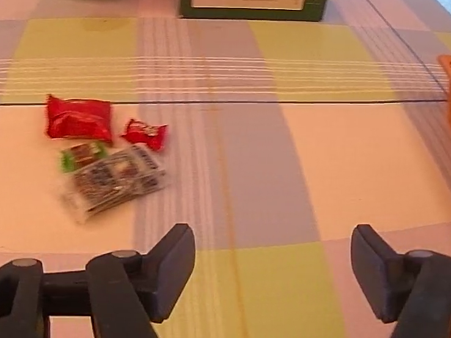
Would the left arm have the shorter reach to the small red candy located at (74, 118), if arms stood at the photo's left and right edges? Yes
Should a rope on the small red candy located at (74, 118) be pulled leftwards to centre it in the frame? No
